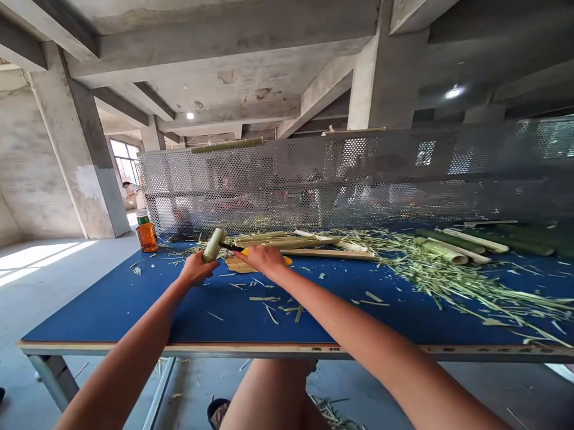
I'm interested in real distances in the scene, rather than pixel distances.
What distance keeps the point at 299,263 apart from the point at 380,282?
18.2 cm

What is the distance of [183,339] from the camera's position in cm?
27.7

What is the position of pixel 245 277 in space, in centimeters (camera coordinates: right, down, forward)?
(-10.5, 21.3, 48.4)

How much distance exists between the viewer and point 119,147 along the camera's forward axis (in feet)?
18.811

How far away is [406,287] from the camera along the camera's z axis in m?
0.533

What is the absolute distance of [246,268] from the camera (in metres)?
0.519

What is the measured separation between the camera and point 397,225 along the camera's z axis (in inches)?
43.79

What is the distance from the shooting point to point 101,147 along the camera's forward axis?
7.537ft

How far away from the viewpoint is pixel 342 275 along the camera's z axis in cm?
55.9

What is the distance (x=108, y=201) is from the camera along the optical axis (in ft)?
8.796

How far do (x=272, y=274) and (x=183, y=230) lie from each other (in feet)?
2.022

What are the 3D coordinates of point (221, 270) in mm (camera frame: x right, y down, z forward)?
(-177, 204, 499)

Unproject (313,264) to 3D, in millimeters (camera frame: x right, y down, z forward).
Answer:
(65, 188, 599)

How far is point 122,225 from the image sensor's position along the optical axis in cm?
312.2
